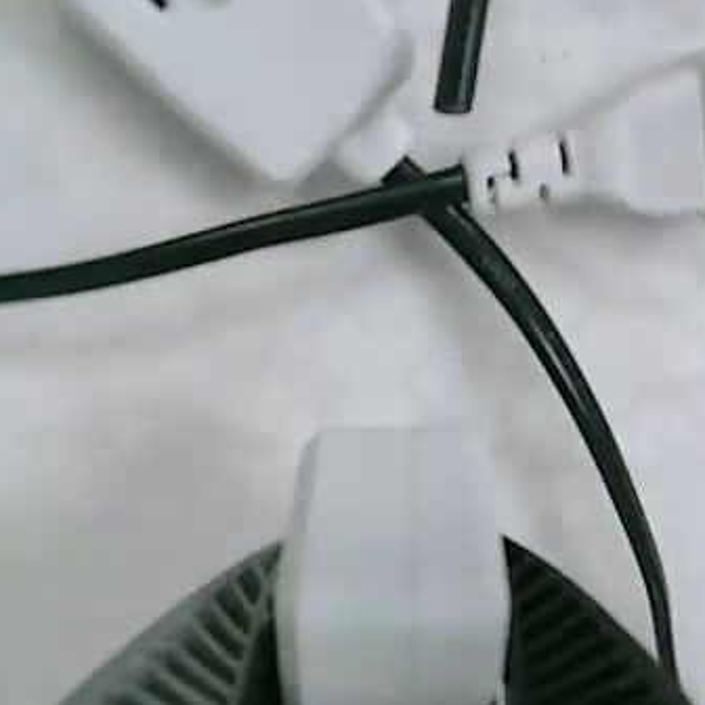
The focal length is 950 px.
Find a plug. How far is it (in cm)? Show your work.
Position in the image: (661, 152)
Edges: (647, 214), (652, 74)
Apparent size = √((652 − 647)² + (214 − 74)²) = 140 px
Physical size ≈ 2.0 cm
Depth = focal length × physical size ÷ apparent size = 950 × 2.0 ÷ 140 = 13.6 cm
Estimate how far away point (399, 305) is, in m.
0.16
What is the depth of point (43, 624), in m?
0.19
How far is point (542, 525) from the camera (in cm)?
17.7
